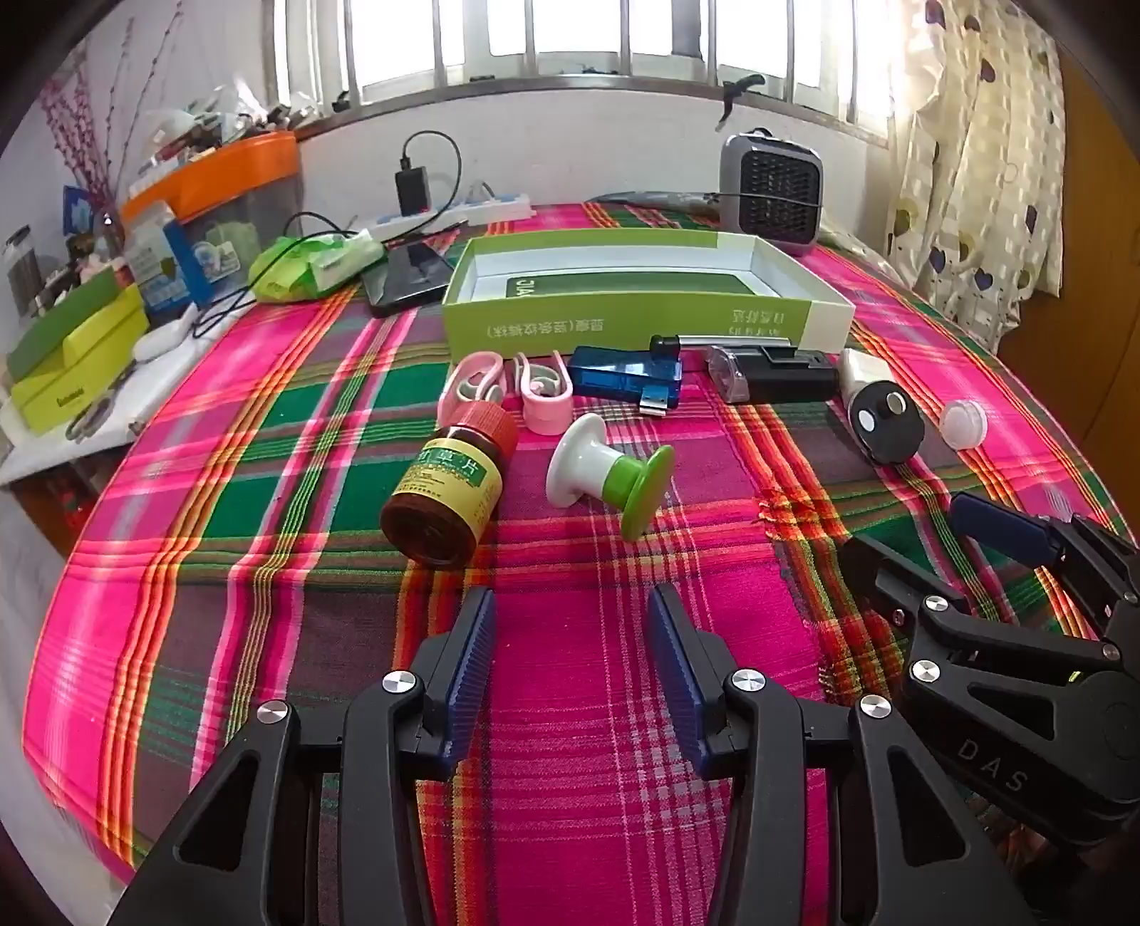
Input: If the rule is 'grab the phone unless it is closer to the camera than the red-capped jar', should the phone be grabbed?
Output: yes
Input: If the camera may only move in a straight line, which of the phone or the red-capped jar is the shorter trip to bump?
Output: the red-capped jar
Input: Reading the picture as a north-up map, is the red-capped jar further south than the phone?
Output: yes
